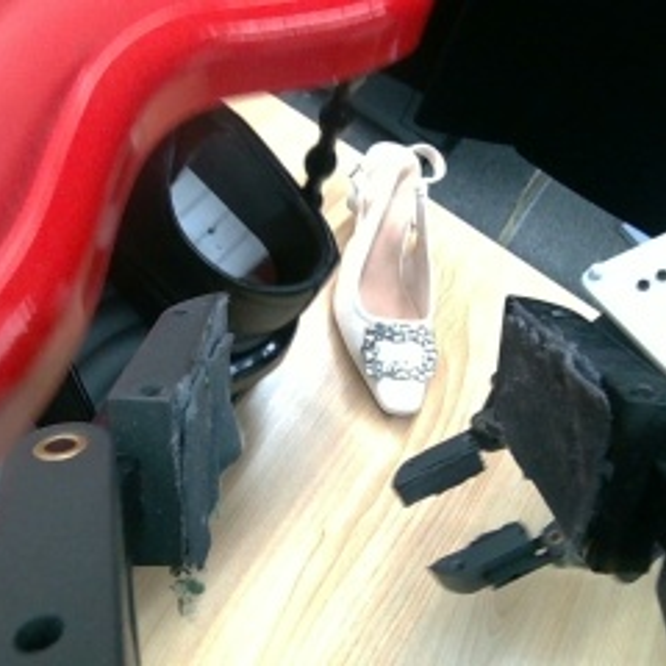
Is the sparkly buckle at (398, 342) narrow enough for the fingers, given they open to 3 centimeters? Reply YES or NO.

NO

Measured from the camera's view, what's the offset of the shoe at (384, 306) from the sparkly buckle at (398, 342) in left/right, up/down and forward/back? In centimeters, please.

left by 0.6, up by 2.8, forward by 3.5

